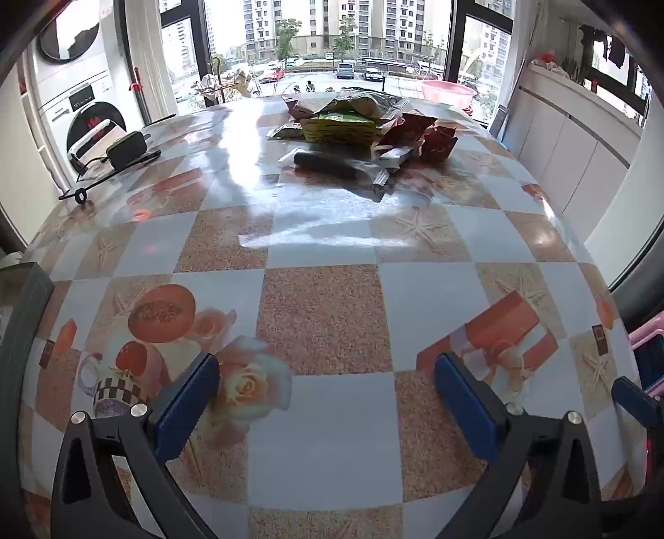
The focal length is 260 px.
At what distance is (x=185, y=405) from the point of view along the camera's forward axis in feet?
0.245

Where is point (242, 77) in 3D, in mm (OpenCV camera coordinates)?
(-471, -1173, 1039)

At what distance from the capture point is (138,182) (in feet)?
0.741

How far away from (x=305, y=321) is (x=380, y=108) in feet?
1.025

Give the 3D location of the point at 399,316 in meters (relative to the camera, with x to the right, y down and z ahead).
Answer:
(0.037, 0.017, 0.126)

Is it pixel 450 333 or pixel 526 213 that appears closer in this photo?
pixel 450 333

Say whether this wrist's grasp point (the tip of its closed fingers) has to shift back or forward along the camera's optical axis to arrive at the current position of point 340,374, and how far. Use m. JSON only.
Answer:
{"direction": "back", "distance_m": 0.021}

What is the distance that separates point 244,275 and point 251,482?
0.361 feet

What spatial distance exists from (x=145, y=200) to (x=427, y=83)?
1.767 m

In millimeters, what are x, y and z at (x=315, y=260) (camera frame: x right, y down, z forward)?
(-6, -13, 148)

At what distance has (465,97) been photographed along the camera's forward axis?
41.58 inches

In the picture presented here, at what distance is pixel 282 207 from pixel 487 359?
0.164 metres

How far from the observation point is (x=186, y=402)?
7.5 centimetres

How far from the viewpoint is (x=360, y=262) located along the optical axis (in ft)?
0.480

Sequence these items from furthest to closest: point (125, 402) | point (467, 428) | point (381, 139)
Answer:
1. point (381, 139)
2. point (125, 402)
3. point (467, 428)

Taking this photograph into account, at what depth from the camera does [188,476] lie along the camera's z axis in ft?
0.255

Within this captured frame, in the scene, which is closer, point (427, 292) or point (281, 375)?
point (281, 375)

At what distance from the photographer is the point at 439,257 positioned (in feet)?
0.487

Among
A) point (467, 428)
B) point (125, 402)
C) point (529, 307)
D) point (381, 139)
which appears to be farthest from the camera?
point (381, 139)

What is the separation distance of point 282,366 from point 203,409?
0.136ft

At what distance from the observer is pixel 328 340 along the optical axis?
0.119m

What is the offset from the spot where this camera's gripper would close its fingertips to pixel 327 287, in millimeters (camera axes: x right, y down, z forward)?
(1, -32, 6)

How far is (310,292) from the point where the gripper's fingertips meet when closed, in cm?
3.1

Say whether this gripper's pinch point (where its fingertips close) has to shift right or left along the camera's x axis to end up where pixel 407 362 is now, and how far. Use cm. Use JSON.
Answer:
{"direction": "right", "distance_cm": 3.9}

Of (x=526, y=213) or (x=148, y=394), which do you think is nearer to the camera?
(x=148, y=394)

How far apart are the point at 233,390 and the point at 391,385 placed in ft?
0.235

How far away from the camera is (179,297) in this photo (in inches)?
5.26
